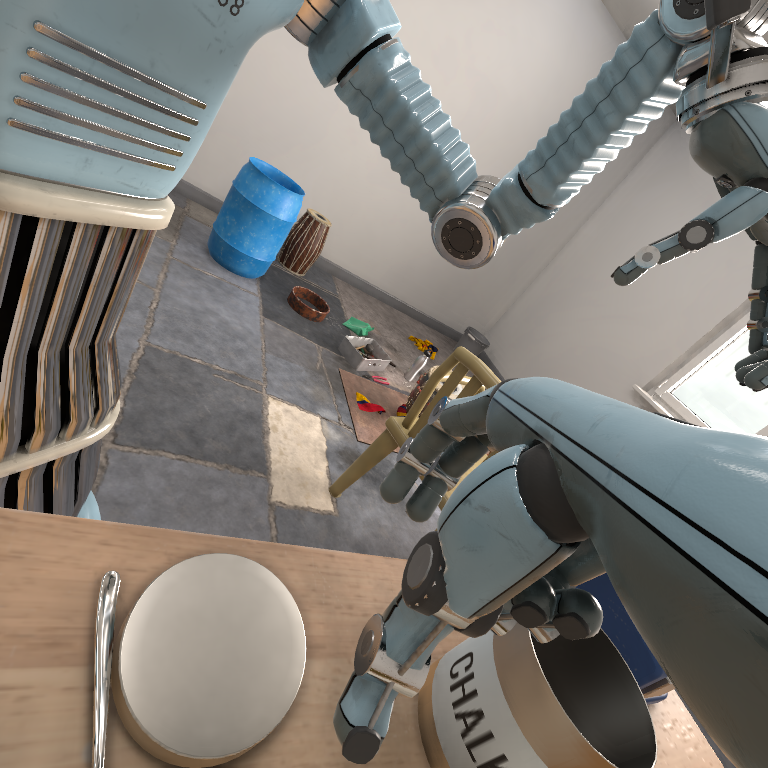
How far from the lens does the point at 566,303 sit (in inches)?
149.11

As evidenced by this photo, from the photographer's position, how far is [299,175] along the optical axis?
121.53 inches

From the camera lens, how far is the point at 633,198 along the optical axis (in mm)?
3583

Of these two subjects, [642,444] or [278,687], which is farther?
[278,687]

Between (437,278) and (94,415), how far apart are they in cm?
360.4

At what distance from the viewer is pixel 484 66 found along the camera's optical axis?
292.8 cm

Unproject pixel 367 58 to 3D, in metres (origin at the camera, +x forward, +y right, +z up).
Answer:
(0.453, -0.018, 0.352)

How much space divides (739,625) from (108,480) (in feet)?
4.626

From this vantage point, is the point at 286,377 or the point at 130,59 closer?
the point at 130,59

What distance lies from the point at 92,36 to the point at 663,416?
1.437 feet

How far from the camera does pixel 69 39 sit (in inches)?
11.77

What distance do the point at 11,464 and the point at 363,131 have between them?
3160 millimetres

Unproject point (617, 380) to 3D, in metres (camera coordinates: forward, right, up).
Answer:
(3.181, 1.772, 0.027)

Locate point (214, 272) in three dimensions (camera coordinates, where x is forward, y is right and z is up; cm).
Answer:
(242.2, -98.0, 64.4)

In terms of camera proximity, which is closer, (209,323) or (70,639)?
(70,639)

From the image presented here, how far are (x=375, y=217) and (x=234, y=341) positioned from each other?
75.48 inches

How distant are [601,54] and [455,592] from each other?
414.1cm

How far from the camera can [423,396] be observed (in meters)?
1.404

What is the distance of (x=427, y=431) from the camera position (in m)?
0.213

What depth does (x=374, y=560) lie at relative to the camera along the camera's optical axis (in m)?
0.336

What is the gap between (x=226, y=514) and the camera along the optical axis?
1316 mm

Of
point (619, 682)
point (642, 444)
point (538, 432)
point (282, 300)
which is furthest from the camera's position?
point (282, 300)

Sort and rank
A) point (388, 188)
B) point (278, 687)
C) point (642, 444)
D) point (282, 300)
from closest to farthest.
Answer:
1. point (642, 444)
2. point (278, 687)
3. point (282, 300)
4. point (388, 188)
